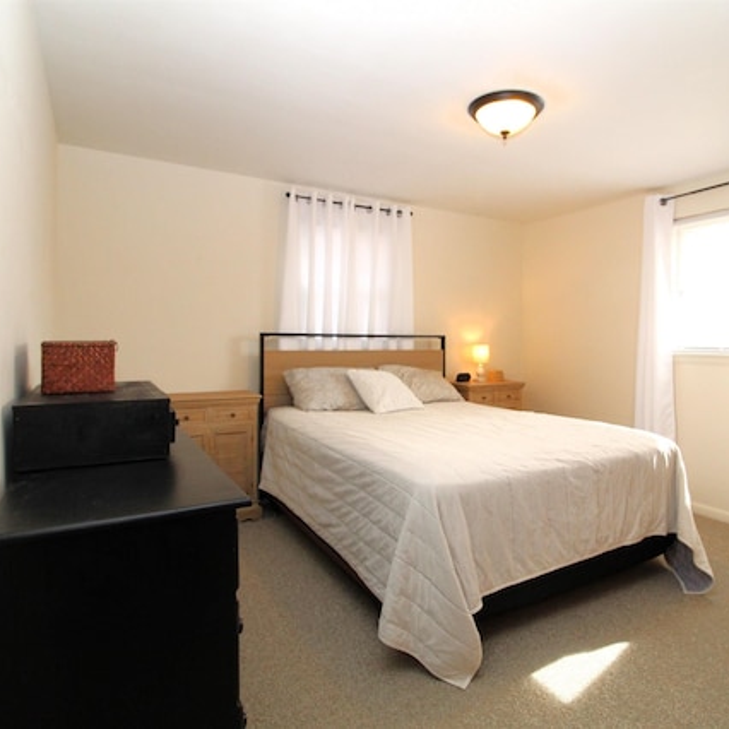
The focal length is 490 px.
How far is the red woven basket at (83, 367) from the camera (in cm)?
152.6
